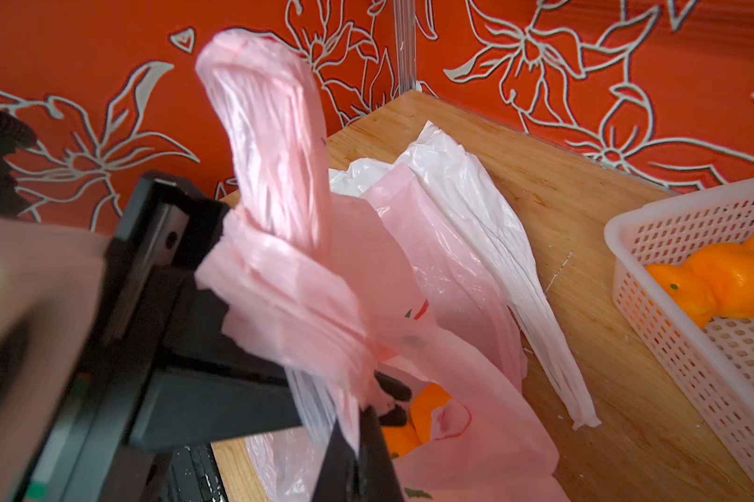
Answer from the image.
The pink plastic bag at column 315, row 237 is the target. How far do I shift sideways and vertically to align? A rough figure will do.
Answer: left: 1 centimeter, up: 5 centimeters
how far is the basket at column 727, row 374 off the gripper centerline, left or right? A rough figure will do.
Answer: right: 28 centimeters
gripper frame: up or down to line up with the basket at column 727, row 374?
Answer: down
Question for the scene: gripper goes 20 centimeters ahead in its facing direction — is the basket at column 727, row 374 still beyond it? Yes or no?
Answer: no
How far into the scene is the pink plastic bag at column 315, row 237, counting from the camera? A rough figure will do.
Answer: roughly 9 centimeters
